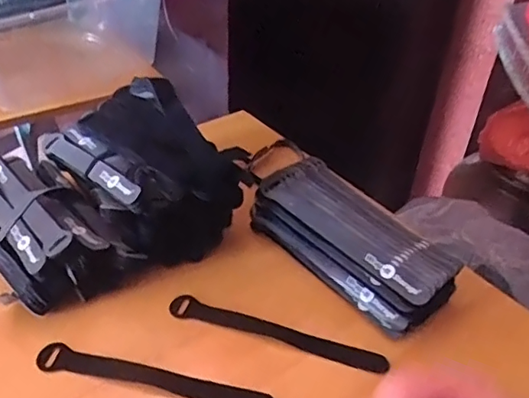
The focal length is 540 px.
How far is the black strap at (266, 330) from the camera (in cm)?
48.4
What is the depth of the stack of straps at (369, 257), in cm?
54.1
